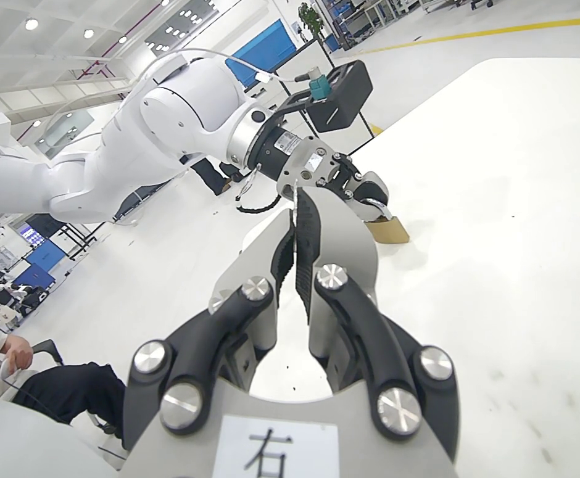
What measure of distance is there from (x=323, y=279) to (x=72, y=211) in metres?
0.446

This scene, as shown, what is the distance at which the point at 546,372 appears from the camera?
179mm

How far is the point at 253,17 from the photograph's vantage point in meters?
5.555

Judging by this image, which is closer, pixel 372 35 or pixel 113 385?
pixel 113 385

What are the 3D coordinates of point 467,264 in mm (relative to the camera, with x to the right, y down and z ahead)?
(159, 23, 265)

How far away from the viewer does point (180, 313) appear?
2.264 m

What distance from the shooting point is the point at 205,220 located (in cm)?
347.8

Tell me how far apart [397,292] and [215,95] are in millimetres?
276

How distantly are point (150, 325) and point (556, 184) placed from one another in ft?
8.683

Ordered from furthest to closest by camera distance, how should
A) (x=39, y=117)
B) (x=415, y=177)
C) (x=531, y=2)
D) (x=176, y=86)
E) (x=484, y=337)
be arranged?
(x=39, y=117), (x=531, y=2), (x=415, y=177), (x=176, y=86), (x=484, y=337)

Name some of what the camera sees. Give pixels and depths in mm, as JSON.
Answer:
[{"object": "lock", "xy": [389, 231], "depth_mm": 334}]

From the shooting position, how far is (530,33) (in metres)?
2.063

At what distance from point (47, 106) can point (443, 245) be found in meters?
7.219

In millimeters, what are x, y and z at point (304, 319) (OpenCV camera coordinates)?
(19, 93, 352)

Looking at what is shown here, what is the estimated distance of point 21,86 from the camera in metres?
4.683

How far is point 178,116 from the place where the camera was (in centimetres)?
28.6

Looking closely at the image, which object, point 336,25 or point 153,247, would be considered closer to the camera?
point 153,247

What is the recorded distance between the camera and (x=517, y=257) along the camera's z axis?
0.781 ft
